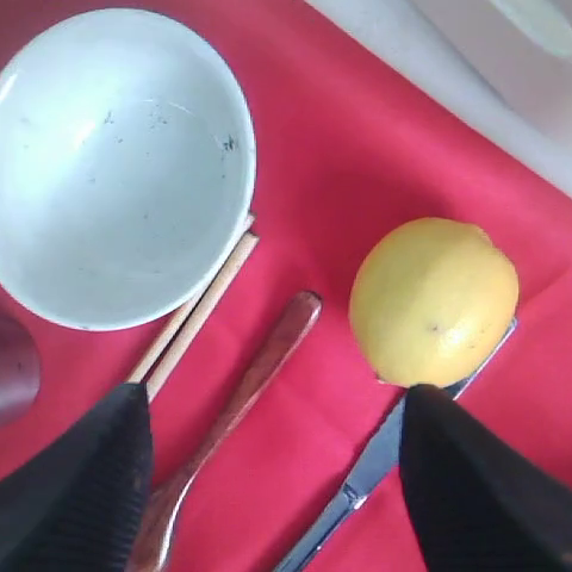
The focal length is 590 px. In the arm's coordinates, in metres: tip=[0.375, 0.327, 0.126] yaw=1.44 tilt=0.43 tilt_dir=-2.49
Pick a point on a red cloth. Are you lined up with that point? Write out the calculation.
Red cloth: pixel (360, 155)
Spot straight below the gripper: (357, 339)
Gap right in the picture ≈ -0.008 m
Gap up in the picture ≈ 0.074 m
Picture right, in the arm's axes = (cos(yaw), sin(yaw)) = (cos(1.44), sin(1.44)) = (0.130, 0.991)
Picture up, in the arm's axes = (-sin(yaw), cos(yaw)) = (-0.991, 0.130)
Move = gap right * picture right + gap up * picture up = -0.008 * (0.130, 0.991) + 0.074 * (-0.991, 0.130) = (-0.074, 0.002) m
New position = tip + move = (0.375, 0.327) + (-0.074, 0.002) = (0.301, 0.329) m
Distance to move = sqrt((-0.074)^2 + 0.002^2) = 0.074 m
Lined up (within 0.02 m)? 0.074 >= 0.02, so no
